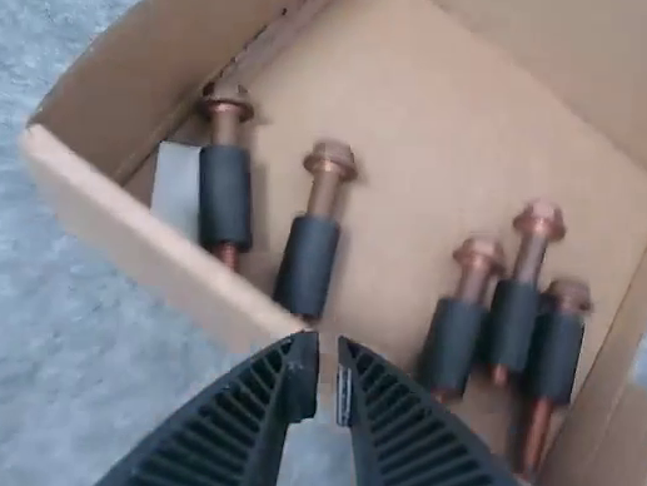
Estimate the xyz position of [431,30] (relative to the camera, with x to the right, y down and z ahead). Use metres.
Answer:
(0.049, -0.096, 0.255)

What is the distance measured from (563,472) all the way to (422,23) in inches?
7.65

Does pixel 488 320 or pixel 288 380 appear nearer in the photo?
pixel 288 380

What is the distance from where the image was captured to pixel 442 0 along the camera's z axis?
0.840 ft

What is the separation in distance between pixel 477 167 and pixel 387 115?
0.04 metres

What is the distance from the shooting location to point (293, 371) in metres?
0.11

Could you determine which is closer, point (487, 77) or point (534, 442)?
point (534, 442)

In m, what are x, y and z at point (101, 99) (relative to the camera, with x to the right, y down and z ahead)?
(-0.060, -0.039, 0.158)

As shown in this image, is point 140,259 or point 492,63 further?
point 492,63

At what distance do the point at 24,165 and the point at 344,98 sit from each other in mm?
119

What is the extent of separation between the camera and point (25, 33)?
0.21 m

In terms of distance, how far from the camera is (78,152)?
0.538 feet

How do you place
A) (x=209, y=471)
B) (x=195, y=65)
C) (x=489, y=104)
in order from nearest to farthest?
(x=209, y=471)
(x=195, y=65)
(x=489, y=104)

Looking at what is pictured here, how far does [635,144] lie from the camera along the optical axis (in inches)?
10.04

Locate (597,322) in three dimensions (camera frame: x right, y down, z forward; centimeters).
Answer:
(11.5, 3.3, 23.0)

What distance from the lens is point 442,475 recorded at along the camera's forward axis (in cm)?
8.6

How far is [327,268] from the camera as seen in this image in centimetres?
19.8

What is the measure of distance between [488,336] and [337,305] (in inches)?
2.26

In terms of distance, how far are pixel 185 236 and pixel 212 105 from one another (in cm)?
4.6

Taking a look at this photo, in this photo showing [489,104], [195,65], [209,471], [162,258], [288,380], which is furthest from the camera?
[489,104]

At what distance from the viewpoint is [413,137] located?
9.29 inches

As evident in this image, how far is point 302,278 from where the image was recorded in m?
0.19
